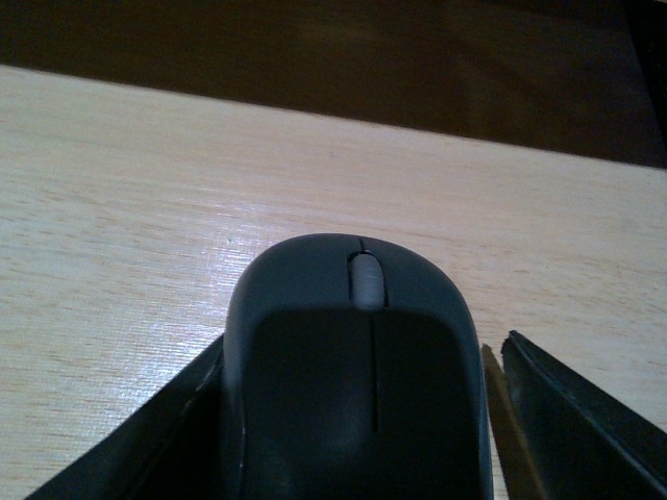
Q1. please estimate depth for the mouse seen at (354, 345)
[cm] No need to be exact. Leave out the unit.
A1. 8

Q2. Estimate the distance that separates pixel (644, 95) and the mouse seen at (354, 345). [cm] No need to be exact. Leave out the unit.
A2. 18

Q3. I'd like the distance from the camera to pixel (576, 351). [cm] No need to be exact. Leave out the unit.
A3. 12

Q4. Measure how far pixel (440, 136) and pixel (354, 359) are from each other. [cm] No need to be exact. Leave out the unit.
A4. 10

